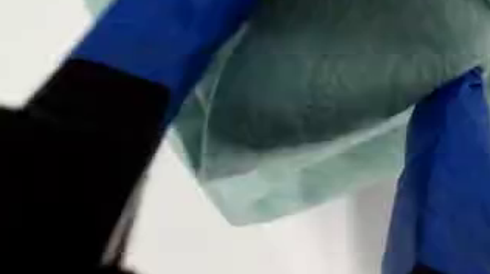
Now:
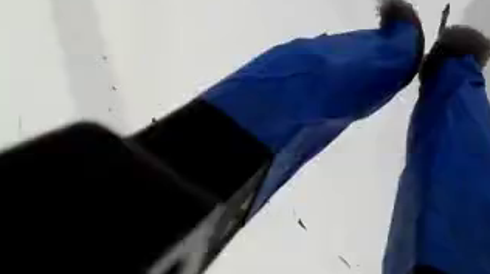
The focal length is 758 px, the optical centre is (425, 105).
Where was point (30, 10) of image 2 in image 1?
out of view
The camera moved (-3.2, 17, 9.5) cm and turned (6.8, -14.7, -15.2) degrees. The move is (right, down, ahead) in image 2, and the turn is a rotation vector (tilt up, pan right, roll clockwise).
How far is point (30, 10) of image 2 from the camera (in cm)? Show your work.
Same point in image 1: out of view, so can't triangulate
Depth by eye ≈ 33.9 cm
